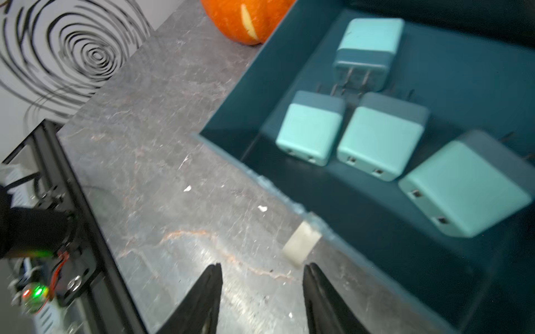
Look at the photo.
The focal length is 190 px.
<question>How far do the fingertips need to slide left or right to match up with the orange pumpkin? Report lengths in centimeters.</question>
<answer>left by 2.5 cm</answer>
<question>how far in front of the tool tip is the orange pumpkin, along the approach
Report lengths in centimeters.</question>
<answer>25.6 cm</answer>
